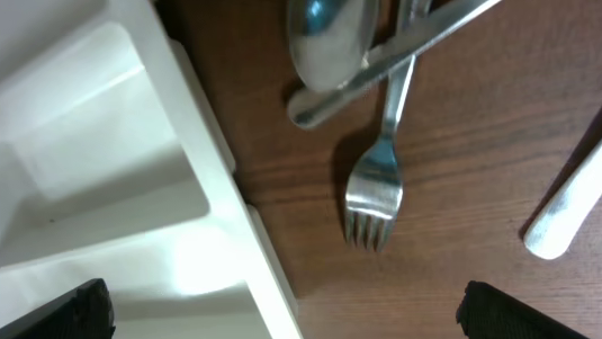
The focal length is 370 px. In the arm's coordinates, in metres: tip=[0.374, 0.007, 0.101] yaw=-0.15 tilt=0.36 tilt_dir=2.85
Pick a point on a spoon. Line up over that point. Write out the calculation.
Spoon: pixel (332, 10)
Going straight down, the gripper lands at: (358, 164)
Gap right in the image ≈ -0.013 m
Gap up in the image ≈ 0.071 m
Image right, in the arm's axes = (cos(yaw), sin(yaw)) = (cos(-0.15), sin(-0.15)) = (0.989, -0.149)
Image up, in the arm's axes = (-sin(yaw), cos(yaw)) = (0.149, 0.989)
Move = gap right × image right + gap up × image up = -0.013 × (0.989, -0.149) + 0.071 × (0.149, 0.989) = (-0.002, 0.072) m
Target = tip + move = (0.374, 0.007) + (-0.002, 0.072) = (0.372, 0.079) m
Length of the move = √((-0.002)² + 0.072²) = 0.072 m
Already lined up (within 0.02 m)? 0.072 ≥ 0.02, so no
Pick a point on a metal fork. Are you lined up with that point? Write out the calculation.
Metal fork: pixel (373, 196)
Going straight down, the gripper lands at: (358, 164)
Gap right in the image ≈ 0.008 m
Gap up in the image ≈ -0.016 m
Image right, in the arm's axes = (cos(yaw), sin(yaw)) = (cos(-0.15), sin(-0.15)) = (0.989, -0.149)
Image up, in the arm's axes = (-sin(yaw), cos(yaw)) = (0.149, 0.989)
Move = gap right × image right + gap up × image up = 0.008 × (0.989, -0.149) + (-0.016) × (0.149, 0.989) = (0.006, -0.017) m
Target = tip + move = (0.374, 0.007) + (0.006, -0.017) = (0.380, -0.010) m
Length of the move = √(0.006² + (-0.017)²) = 0.018 m
Lined up (within 0.02 m)? 0.018 < 0.02, so yes
